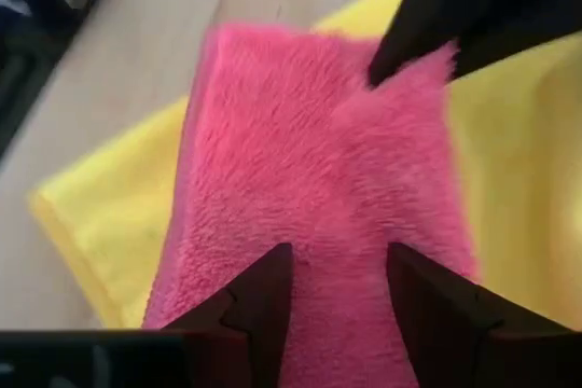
Is the yellow towel at (553, 119) positioned to the left or right of the gripper in this frame?
Answer:
Right
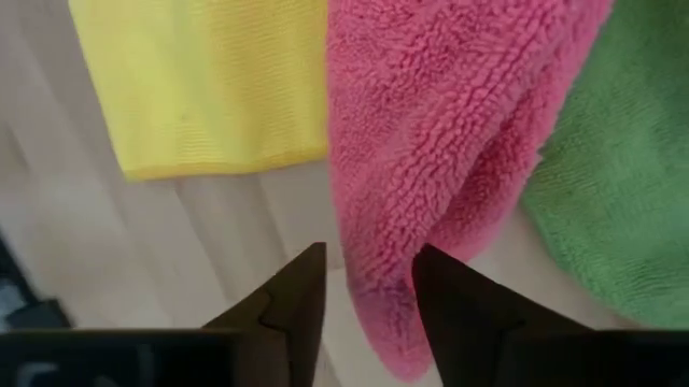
Is the pink towel at (453, 70) positioned to the left or right of the gripper in this frame?
Answer:
Right
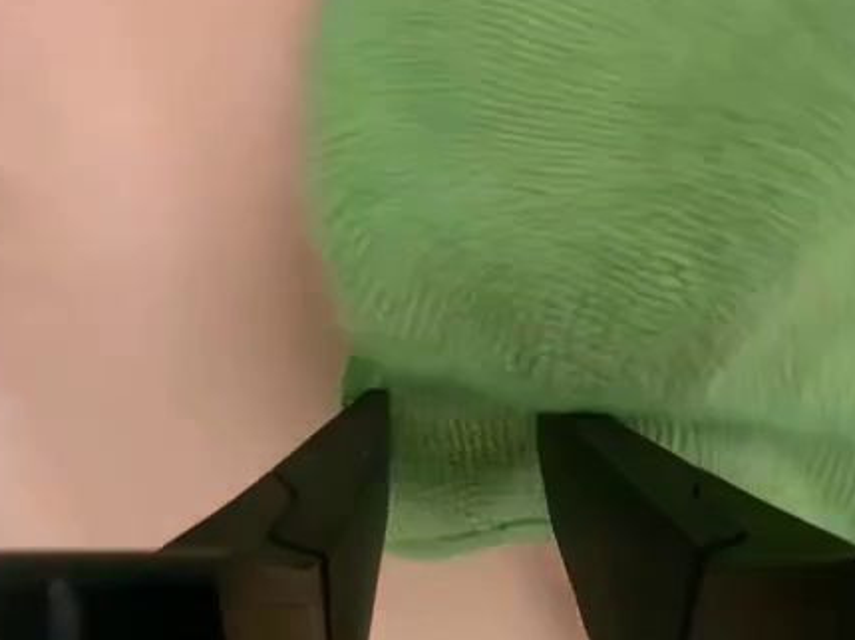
Is the green towel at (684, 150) positioned to the left or right of the gripper in this frame?
Answer:
Right
